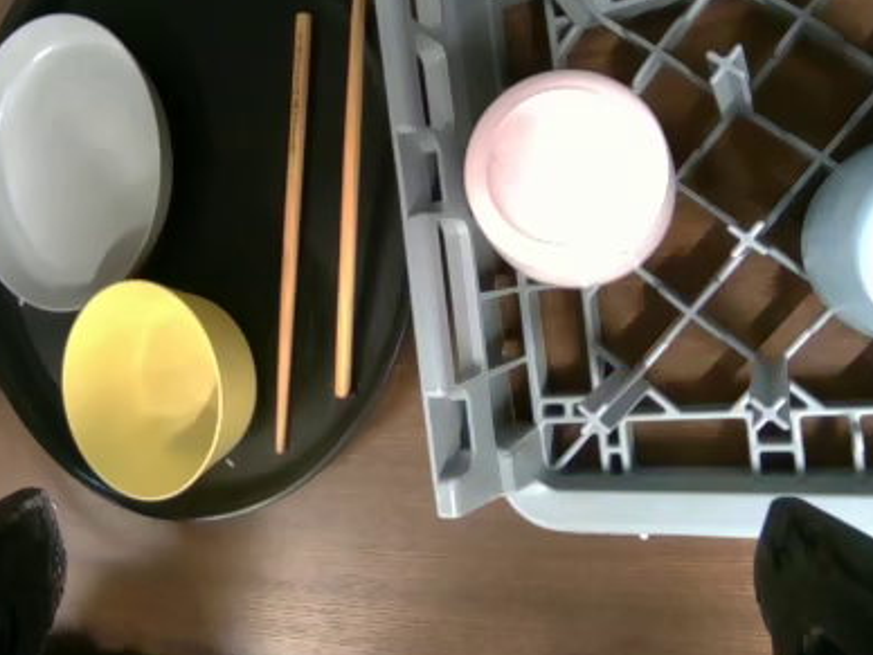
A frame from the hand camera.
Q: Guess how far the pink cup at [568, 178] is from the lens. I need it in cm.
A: Approx. 20.7 centimetres
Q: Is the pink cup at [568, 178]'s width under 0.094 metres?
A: Yep
